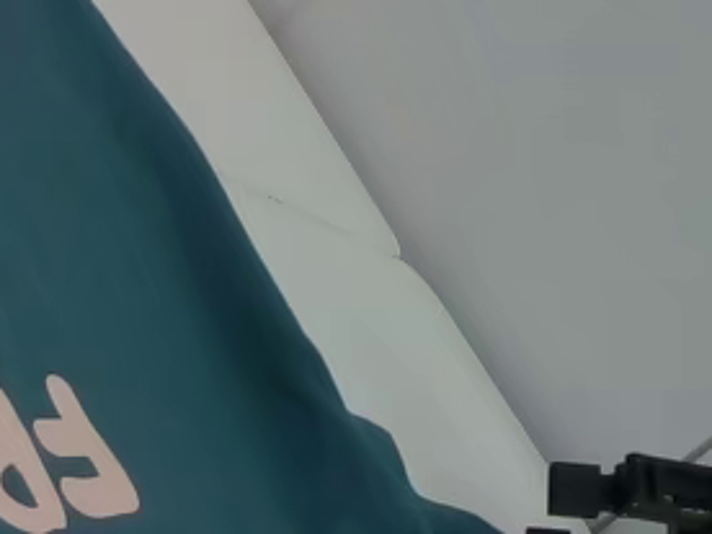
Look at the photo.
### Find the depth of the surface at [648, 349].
approximately 861 millimeters

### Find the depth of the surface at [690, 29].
approximately 874 millimeters

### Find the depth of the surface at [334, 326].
approximately 711 millimeters

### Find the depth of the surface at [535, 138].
approximately 906 millimeters

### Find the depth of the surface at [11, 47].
approximately 593 millimeters

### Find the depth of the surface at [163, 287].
approximately 565 millimeters

